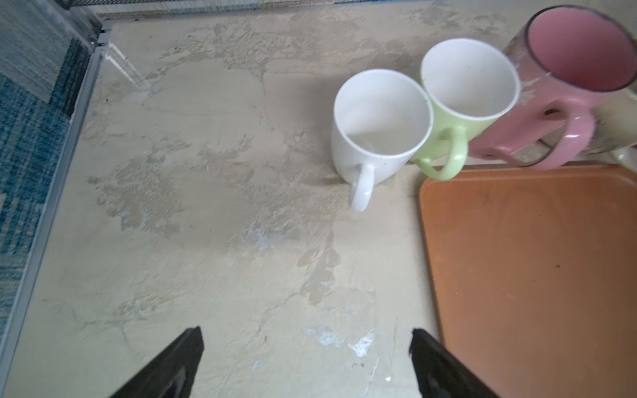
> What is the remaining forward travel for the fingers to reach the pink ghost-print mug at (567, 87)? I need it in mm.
Something like 121 mm.
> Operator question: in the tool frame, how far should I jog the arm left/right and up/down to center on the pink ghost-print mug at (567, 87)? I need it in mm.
Move 203 mm to the right and 78 mm up.
